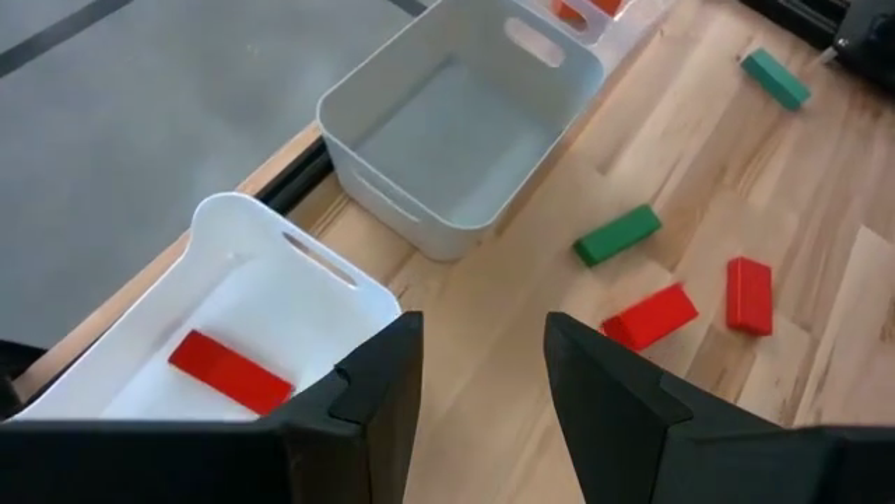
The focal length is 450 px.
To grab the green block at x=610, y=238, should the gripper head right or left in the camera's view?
right
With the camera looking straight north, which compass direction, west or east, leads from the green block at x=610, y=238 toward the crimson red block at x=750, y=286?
east
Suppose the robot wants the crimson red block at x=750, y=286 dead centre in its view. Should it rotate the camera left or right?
right
